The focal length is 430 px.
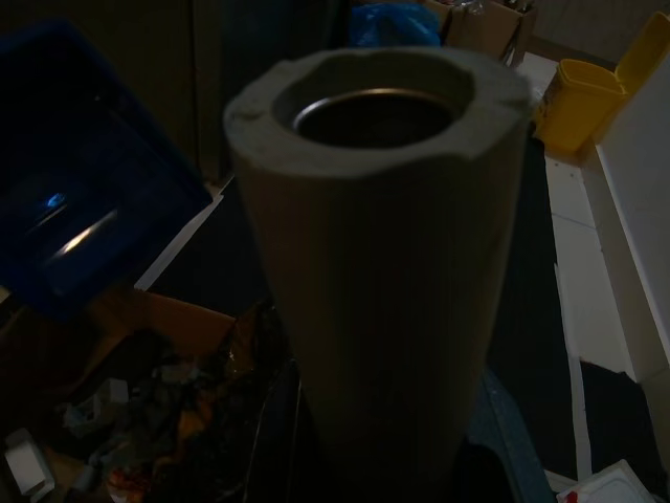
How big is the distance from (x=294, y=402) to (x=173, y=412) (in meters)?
0.626

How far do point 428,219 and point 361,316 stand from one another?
0.048ft

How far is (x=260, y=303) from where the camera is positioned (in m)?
0.576

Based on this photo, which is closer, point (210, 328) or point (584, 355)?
point (210, 328)

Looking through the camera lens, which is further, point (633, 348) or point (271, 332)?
point (633, 348)

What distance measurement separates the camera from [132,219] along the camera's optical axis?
58.8 cm

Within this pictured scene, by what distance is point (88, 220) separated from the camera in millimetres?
572

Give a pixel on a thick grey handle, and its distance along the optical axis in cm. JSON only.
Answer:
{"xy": [382, 262], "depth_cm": 4.5}

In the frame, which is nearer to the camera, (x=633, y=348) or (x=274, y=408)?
(x=274, y=408)

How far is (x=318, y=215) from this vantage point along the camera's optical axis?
44mm

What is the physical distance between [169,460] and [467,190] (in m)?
0.656

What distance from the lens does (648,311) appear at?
3.410ft

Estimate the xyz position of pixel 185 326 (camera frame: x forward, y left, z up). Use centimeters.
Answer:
(70.0, 24.4, -12.3)

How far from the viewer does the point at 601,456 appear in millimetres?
833

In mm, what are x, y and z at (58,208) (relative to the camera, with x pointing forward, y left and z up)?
(560, 364, 57)

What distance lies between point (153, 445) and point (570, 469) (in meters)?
0.735

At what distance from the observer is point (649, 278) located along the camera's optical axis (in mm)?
1084

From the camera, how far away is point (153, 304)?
2.229ft
